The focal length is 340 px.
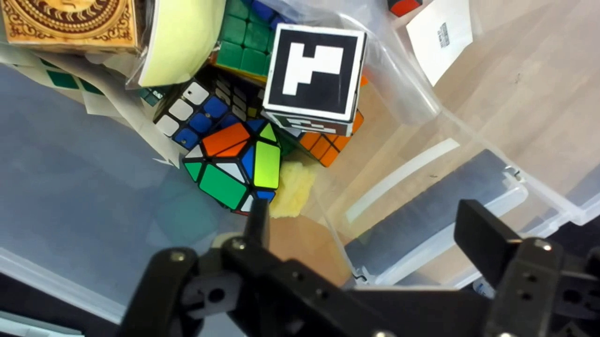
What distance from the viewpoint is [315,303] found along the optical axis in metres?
0.08

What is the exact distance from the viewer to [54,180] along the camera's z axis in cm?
18.2

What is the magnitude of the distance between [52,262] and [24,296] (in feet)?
5.72

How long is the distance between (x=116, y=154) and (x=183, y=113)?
0.06 meters

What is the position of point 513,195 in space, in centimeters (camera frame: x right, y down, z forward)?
(11.6, 1.4, 18.6)

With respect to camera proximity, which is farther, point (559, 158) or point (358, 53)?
point (559, 158)

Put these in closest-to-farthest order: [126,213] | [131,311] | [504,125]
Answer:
[131,311] → [126,213] → [504,125]

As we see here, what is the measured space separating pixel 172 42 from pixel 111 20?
1.61 inches

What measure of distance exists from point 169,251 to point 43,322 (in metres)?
1.91

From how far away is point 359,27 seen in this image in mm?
225

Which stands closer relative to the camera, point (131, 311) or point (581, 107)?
point (131, 311)

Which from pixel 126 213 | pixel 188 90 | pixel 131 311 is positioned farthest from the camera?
pixel 188 90

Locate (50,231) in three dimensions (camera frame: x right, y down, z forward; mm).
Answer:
(-117, 29, 161)

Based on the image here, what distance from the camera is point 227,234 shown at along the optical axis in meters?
0.28

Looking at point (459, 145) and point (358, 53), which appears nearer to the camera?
point (358, 53)

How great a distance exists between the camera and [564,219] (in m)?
0.18

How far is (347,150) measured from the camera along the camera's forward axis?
29.4 centimetres

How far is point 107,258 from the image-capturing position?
6.91 inches

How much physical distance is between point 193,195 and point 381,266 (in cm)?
15.4

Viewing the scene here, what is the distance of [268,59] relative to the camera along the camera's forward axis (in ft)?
0.88

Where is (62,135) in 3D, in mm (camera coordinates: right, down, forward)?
(-142, -21, 206)

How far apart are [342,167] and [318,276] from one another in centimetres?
20.8

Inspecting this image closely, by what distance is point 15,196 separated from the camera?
15.8 cm
